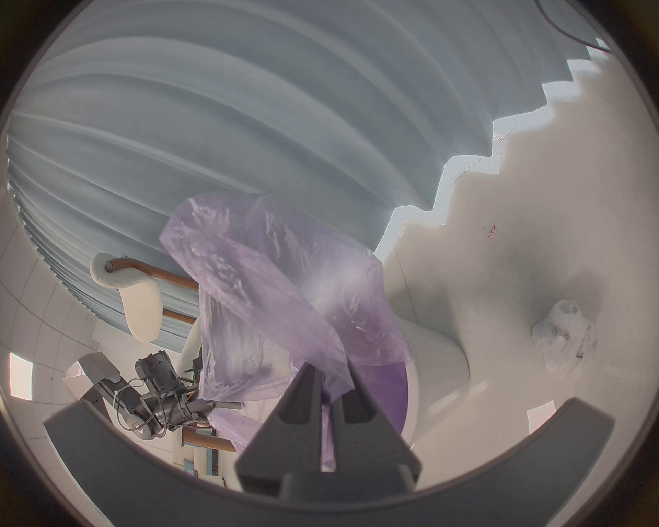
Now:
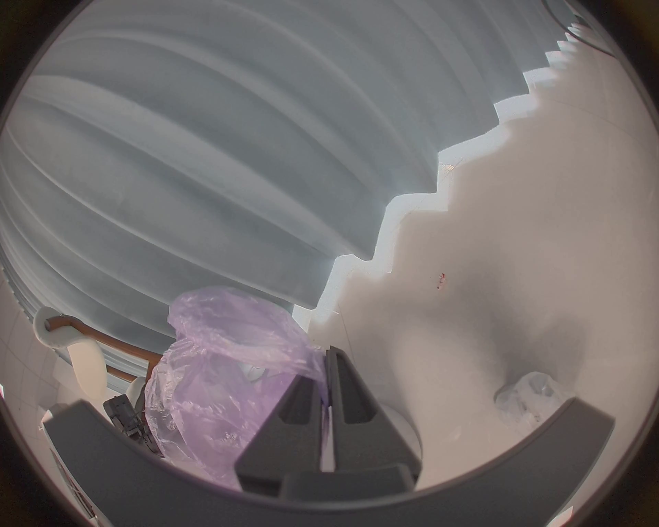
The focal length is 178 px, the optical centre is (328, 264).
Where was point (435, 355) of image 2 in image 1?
[483, 290]
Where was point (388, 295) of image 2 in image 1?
[444, 241]
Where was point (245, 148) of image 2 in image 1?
[334, 102]
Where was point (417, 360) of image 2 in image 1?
[467, 294]
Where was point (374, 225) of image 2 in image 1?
[434, 180]
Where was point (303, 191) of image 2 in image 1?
[381, 143]
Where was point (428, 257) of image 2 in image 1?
[481, 211]
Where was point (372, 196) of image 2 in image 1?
[433, 154]
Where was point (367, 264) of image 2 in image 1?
[424, 214]
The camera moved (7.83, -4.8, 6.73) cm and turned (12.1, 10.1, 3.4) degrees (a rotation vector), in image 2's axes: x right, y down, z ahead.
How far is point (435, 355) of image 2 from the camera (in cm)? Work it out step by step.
In image 1: (483, 290)
Lens distortion: too large to triangulate
Depth ≈ 23.4 cm
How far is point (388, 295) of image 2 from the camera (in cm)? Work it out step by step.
In image 1: (444, 241)
Lens distortion: too large to triangulate
Depth ≈ 35.3 cm
